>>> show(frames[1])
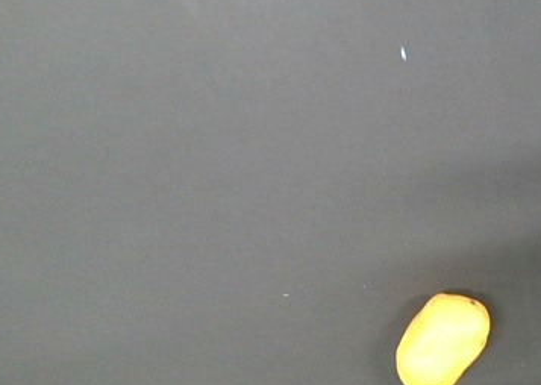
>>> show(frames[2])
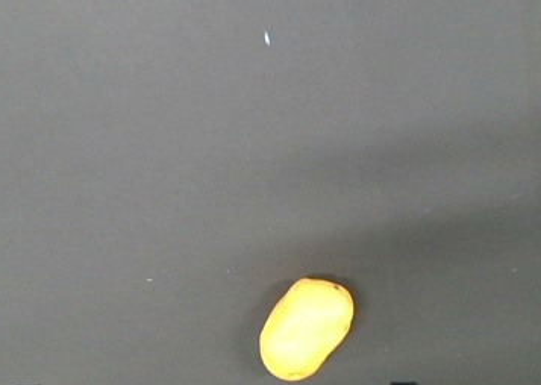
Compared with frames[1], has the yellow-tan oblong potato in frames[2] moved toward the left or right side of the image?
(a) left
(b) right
(a) left
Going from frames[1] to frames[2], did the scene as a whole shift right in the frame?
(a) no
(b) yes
(a) no
